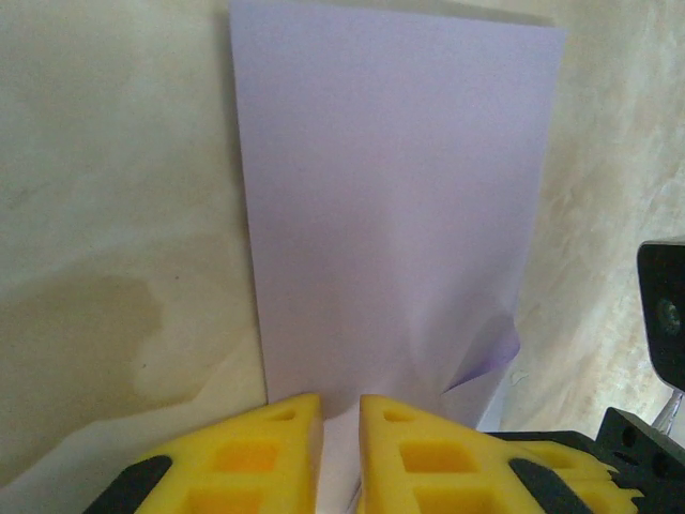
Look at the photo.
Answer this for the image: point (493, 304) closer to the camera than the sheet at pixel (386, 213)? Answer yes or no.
No.
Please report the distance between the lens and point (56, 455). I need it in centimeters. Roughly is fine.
Point (56, 455) sits about 6 cm away.
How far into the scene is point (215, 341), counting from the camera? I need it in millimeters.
72 mm or so.
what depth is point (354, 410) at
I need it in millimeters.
About 104 mm.
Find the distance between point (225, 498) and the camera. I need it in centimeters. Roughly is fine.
Looks like 6 cm.
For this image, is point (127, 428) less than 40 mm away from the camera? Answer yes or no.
No.
